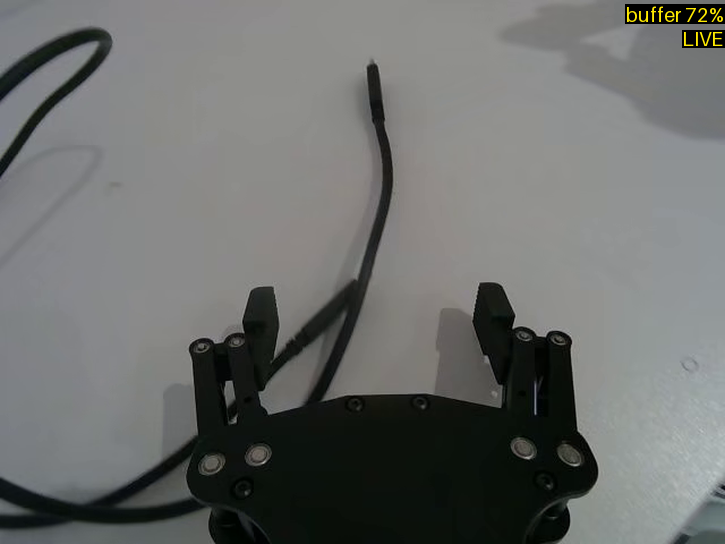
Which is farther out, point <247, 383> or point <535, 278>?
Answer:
point <535, 278>
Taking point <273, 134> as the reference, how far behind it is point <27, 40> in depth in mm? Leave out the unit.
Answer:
101
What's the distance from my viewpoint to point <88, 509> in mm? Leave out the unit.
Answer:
157
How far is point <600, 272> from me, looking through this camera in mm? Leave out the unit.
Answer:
175
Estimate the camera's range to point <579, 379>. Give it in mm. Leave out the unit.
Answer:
156
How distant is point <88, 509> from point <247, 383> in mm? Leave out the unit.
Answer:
84
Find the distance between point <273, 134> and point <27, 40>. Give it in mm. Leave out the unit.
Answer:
257
